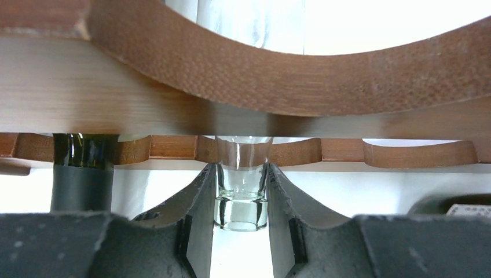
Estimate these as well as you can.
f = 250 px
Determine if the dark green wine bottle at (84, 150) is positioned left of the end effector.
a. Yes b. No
a. Yes
